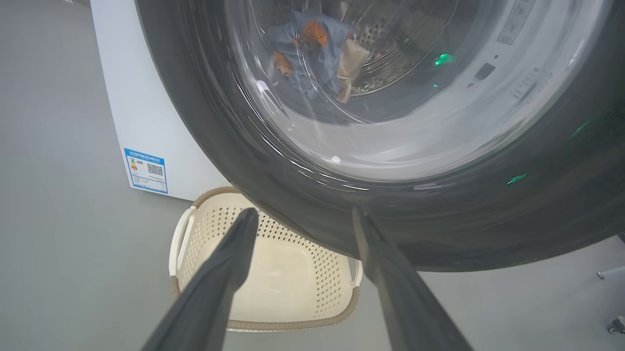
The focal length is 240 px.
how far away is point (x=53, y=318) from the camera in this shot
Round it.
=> 31 centimeters.
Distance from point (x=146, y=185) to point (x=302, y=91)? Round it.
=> 35 centimeters.
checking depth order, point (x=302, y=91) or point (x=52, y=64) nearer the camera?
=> Point (x=302, y=91).
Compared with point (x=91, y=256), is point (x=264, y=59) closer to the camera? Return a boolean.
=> True
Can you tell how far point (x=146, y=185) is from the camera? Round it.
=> 45 centimeters.
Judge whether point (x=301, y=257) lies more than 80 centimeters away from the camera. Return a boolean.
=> False
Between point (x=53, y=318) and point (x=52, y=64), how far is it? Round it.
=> 62 centimeters.
